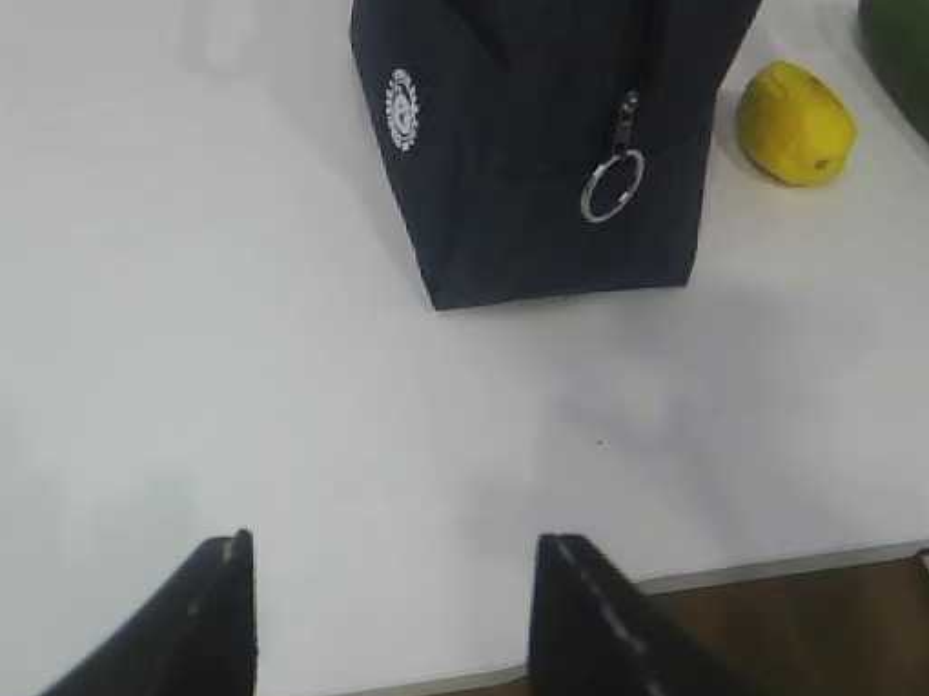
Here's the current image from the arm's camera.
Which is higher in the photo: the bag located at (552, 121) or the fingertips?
the bag located at (552, 121)

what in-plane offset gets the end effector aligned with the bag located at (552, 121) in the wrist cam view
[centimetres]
right: 5.8 and up: 3.9

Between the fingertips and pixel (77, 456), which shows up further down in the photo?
the fingertips

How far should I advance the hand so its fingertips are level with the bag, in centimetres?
22.5

